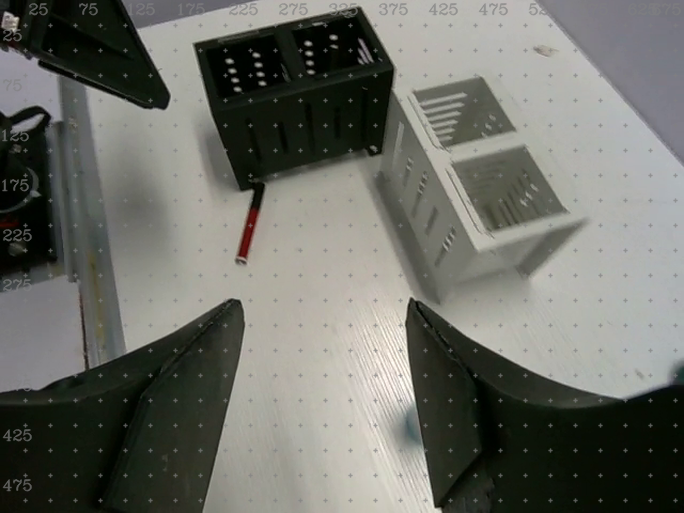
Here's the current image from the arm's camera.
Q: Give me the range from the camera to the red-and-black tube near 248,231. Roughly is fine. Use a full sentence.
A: The image puts the red-and-black tube near 248,231 at a depth of 19 inches.
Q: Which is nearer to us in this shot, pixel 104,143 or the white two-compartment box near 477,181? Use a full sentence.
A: The nearer to the camera, of pixel 104,143 and the white two-compartment box near 477,181, is the white two-compartment box near 477,181.
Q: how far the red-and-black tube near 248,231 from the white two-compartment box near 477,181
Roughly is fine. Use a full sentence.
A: distance from the red-and-black tube near 248,231 to the white two-compartment box near 477,181 is roughly 10 inches
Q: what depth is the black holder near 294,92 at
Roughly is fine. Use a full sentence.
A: From where the picture was taken, the black holder near 294,92 is about 16 inches away.
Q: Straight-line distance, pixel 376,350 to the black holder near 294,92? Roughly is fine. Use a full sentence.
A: The segment joining pixel 376,350 and the black holder near 294,92 has a length of 11 inches.
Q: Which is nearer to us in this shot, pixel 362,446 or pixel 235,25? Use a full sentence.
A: For pixel 362,446 versus pixel 235,25, closer to the camera is pixel 362,446.
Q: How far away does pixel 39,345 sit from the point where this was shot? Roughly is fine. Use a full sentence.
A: The distance from the camera to pixel 39,345 is 17 inches.
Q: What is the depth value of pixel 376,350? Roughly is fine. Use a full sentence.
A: Pixel 376,350 lies at roughly 17 inches from the camera.
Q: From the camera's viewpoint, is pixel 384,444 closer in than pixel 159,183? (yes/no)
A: yes
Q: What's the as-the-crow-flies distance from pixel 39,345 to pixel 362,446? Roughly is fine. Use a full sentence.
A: The distance of pixel 39,345 from pixel 362,446 is about 14 inches.
